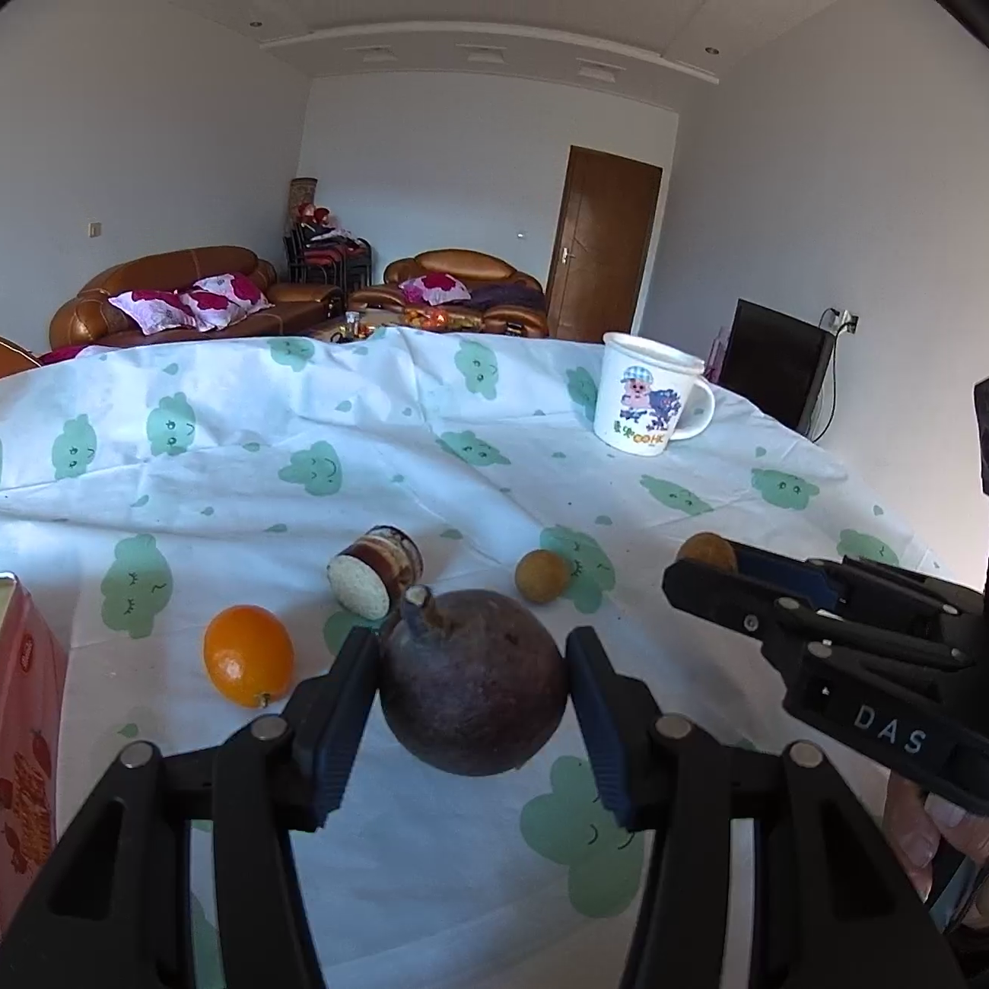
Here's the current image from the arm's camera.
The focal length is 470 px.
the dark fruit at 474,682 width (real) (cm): 4
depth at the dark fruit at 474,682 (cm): 10
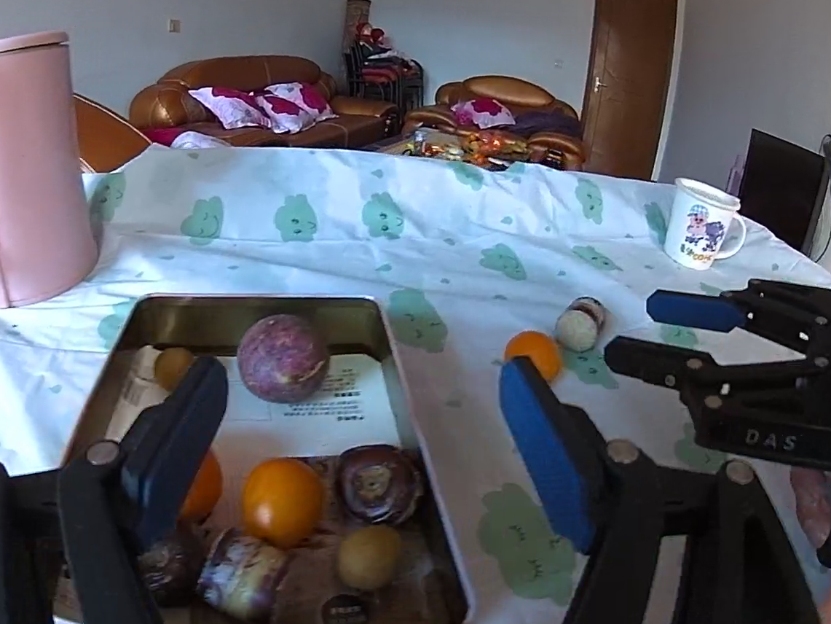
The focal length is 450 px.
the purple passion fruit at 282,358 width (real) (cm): 5
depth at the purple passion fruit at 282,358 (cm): 22
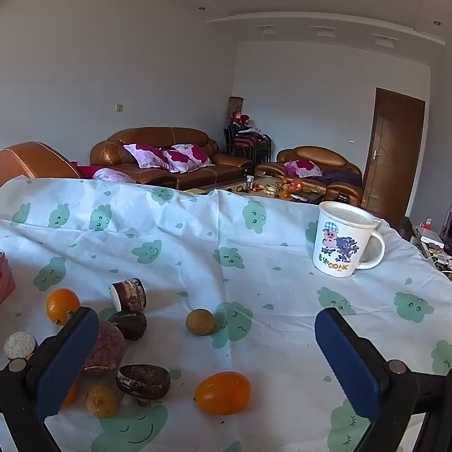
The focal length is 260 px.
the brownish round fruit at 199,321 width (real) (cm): 3
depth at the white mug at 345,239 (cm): 34
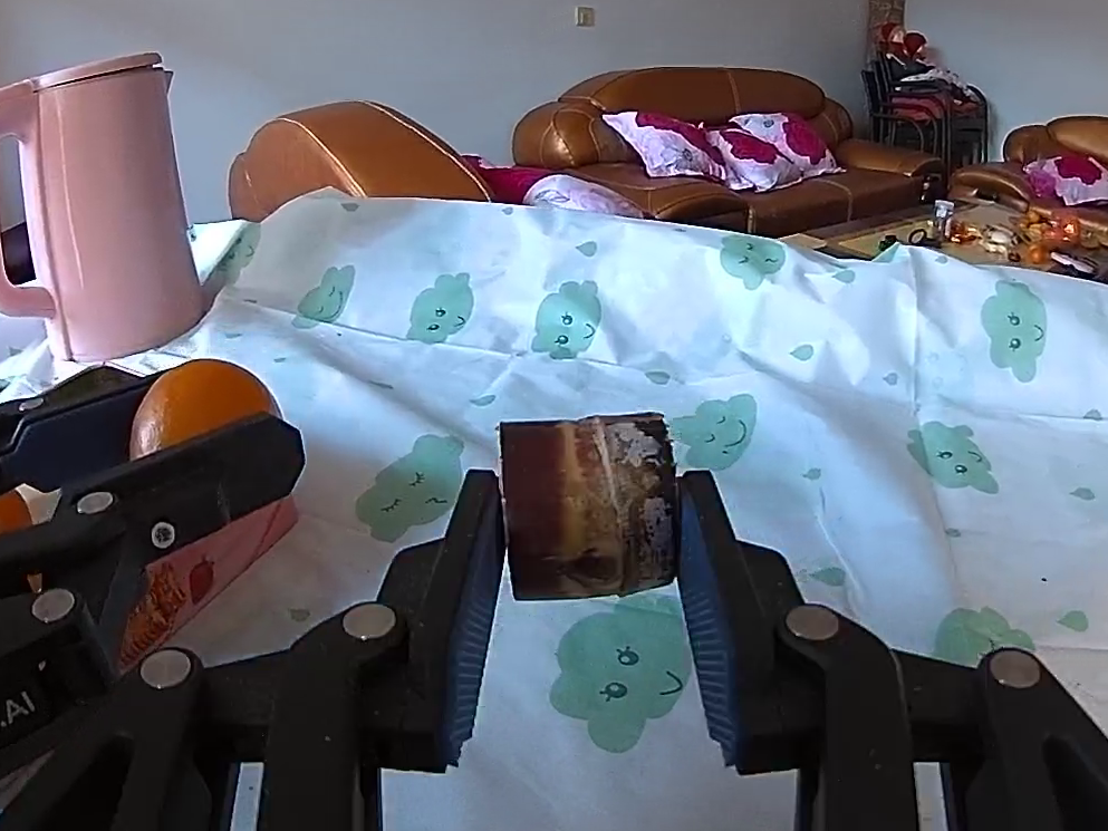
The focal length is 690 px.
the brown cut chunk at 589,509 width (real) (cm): 3
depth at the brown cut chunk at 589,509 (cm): 11
